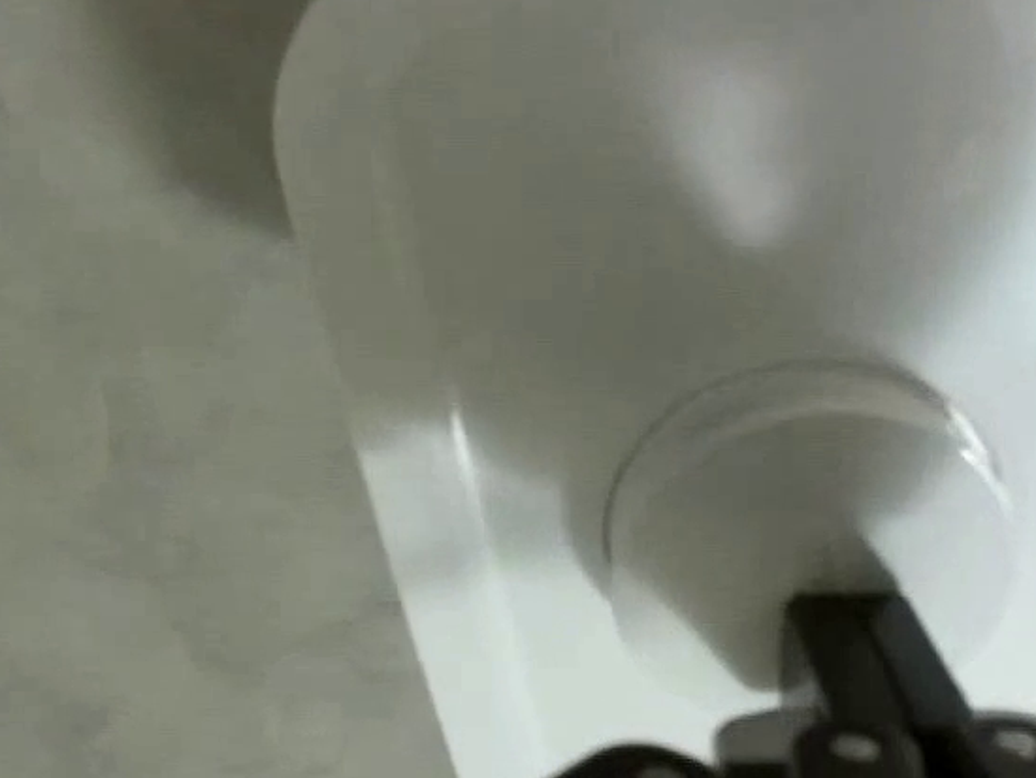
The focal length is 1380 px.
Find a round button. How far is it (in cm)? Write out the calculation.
Position in the image: (809, 485)
Endpoints: (609, 559), (1002, 487)
Size in pixels = √((1002 - 609)² + (559 - 487)²) = 400 px
True size ≈ 4.8 cm
Depth = focal length × true size / size in pixels = 1380 × 4.8 / 400 = 16.6 cm
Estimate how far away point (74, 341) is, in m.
0.345
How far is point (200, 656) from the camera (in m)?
0.410
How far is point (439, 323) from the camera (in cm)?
16.0
